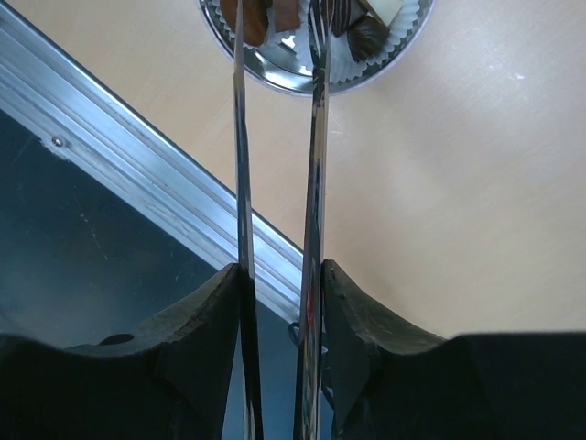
Tell me the distance from the viewpoint to the spot at pixel (512,284). [cm] Digits only. -> 36.1
Please tell me the depth of the spot at pixel (435,370) as seen from the camera. [cm] Digits only. -> 3.7
what depth is the spot at pixel (526,294) at
[cm] Digits only. -> 36.6
which of the spot at pixel (287,364) and the spot at pixel (383,280) does the camera see from farther away -> spot at pixel (287,364)
Can you tell how far the spot at pixel (216,88) is from the camera (cm)? Digits only. -> 29.1
distance the spot at pixel (512,284) and the spot at pixel (287,364)
[cm] Digits only. -> 29.2
How far from the camera would you say the spot at pixel (493,304) is (cm)? Digits only. -> 38.0
